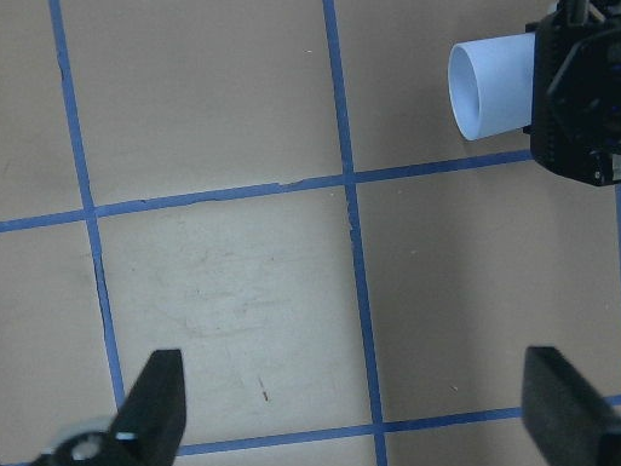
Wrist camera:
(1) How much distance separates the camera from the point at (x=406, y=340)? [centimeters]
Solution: 52.4 cm.
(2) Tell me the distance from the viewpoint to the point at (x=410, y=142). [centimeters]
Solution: 49.8 cm.
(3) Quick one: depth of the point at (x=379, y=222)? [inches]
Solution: 20.0 in.
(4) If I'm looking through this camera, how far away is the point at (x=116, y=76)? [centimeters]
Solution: 49.6 cm.
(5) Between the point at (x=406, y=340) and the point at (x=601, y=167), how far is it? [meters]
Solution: 0.234 m.
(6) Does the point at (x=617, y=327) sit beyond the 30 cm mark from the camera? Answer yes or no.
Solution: Yes.
